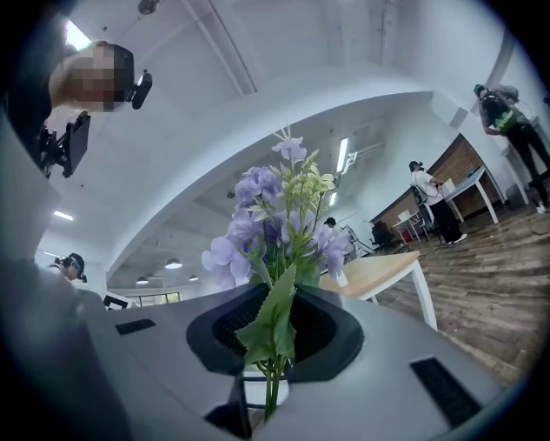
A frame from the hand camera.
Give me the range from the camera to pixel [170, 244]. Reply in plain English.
It's roughly 13.5 ft from the lens.

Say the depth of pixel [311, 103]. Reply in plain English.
It's 3.7 ft away.

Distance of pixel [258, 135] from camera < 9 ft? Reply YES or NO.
YES

